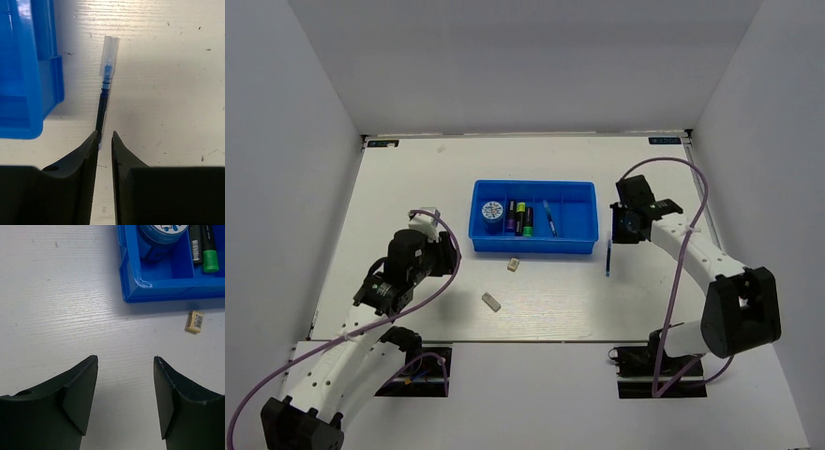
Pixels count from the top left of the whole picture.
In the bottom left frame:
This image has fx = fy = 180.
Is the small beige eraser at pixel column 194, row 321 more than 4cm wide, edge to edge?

No

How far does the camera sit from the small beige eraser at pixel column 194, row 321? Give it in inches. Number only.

11.6

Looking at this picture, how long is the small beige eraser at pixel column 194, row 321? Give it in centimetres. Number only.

3.5

